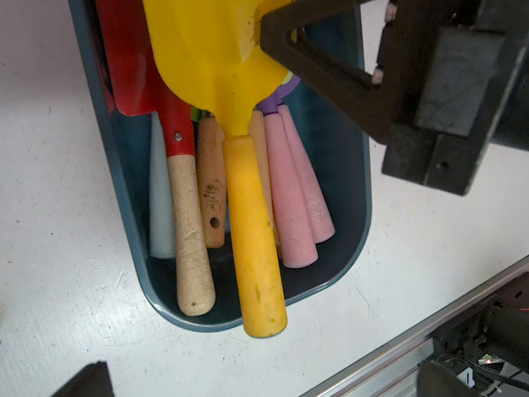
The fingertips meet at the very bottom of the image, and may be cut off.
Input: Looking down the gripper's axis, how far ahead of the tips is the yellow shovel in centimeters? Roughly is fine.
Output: Roughly 9 centimetres.
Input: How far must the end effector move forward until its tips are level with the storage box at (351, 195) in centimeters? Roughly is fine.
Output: Roughly 16 centimetres ahead of the tips.
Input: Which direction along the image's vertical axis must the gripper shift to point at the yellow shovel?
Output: In the picture, up.
